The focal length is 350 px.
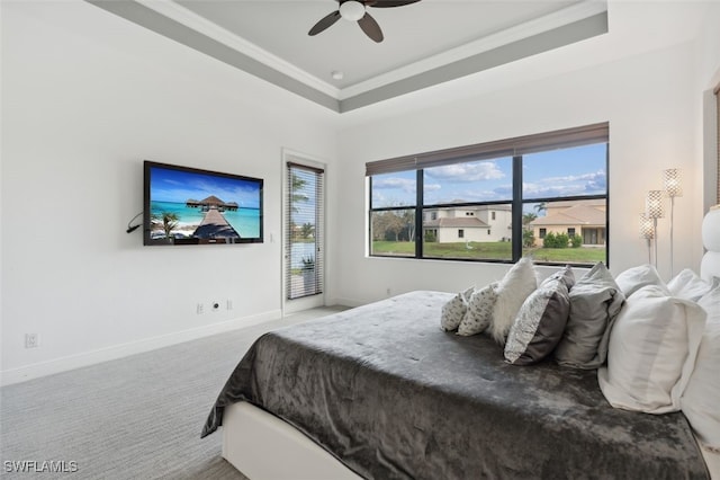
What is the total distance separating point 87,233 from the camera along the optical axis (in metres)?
3.05

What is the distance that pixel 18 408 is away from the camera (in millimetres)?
2277

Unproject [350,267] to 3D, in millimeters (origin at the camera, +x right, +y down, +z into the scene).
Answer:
(-150, 433, 5441)

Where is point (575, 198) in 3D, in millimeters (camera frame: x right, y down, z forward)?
(2314, -441, 3721)

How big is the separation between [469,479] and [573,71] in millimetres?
3992

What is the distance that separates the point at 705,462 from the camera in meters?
0.88

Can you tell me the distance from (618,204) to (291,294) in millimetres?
4016

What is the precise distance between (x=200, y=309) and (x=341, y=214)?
8.34ft

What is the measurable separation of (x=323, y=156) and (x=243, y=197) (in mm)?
1630

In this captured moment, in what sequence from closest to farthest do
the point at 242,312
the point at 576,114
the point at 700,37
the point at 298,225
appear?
1. the point at 700,37
2. the point at 576,114
3. the point at 242,312
4. the point at 298,225

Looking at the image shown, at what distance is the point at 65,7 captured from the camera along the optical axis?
8.54 feet

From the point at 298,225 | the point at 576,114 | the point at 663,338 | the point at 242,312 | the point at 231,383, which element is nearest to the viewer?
the point at 663,338

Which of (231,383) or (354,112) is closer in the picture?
(231,383)

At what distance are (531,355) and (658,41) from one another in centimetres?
330

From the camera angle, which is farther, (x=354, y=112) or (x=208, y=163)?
(x=354, y=112)

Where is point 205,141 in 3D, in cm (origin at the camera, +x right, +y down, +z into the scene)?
(-175, -111, 391)

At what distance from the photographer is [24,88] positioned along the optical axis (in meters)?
2.71

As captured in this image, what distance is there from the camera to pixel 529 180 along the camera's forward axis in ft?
13.1

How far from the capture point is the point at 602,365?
1.36 meters

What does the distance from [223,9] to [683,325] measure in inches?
148

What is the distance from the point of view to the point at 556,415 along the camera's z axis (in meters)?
1.03

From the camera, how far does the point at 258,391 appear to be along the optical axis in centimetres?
173

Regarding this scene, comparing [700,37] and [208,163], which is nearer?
[700,37]
